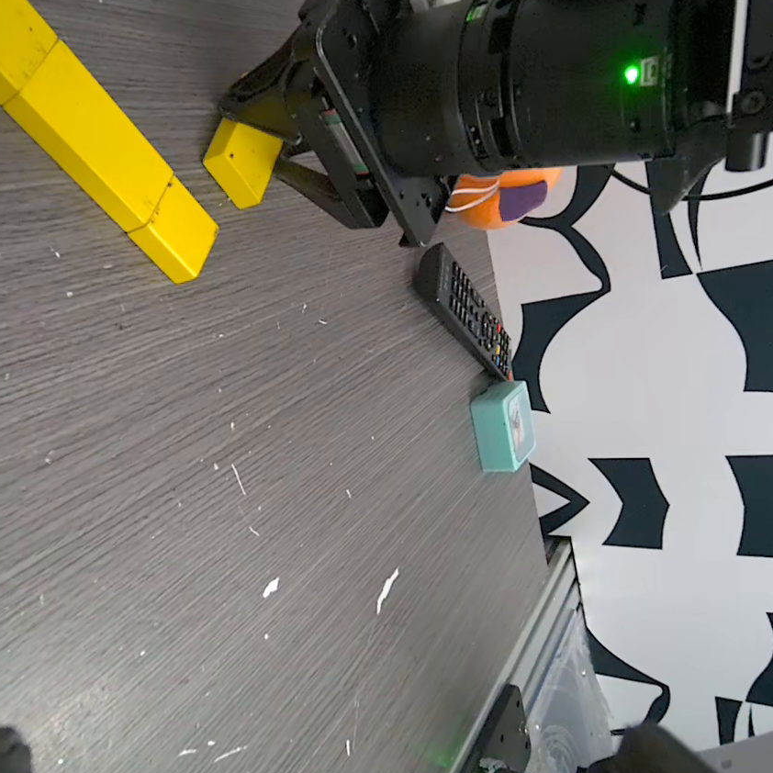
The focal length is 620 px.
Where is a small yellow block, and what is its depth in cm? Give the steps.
Position in the image: (243, 149)
Edge pixels: (227, 194), (253, 128)
Span in pixels = √((253 - 227)² + (194 - 128)²) = 71 px
Real span ≈ 3.4 cm
Depth = focal length · real span / span in pixels = 620 · 3.4 / 71 = 29.7 cm
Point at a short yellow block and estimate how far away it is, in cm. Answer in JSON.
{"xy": [66, 110], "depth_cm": 22.7}
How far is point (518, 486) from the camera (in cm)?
60.2
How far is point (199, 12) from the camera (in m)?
0.306
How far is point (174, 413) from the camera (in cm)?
27.7
